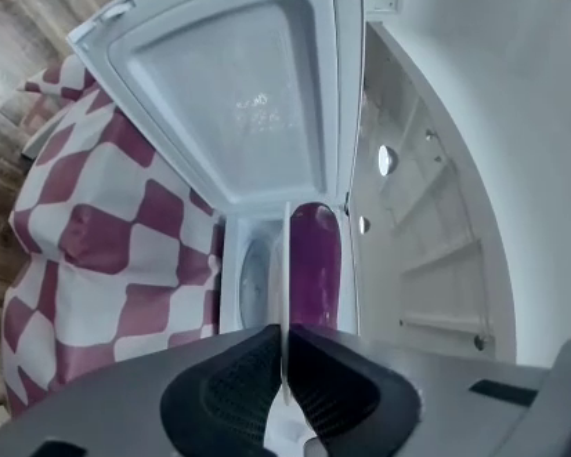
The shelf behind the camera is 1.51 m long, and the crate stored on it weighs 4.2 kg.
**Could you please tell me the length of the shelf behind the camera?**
1.51 m

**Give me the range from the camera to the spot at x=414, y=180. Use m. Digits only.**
3.839

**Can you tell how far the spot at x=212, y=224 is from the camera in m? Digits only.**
0.382

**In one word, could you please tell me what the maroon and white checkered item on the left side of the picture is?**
Cloth

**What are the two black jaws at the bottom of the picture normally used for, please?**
Gripping and holding objects

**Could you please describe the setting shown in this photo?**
It is a close view of an open white compartment with checkered fabric beside it.

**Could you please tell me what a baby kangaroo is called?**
A joey

